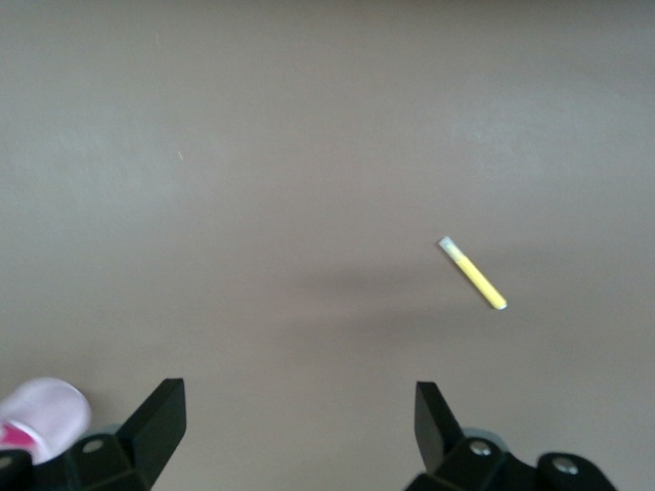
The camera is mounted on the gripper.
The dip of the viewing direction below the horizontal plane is 80°.
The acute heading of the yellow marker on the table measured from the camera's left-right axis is 45°.
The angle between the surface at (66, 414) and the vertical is 11°.
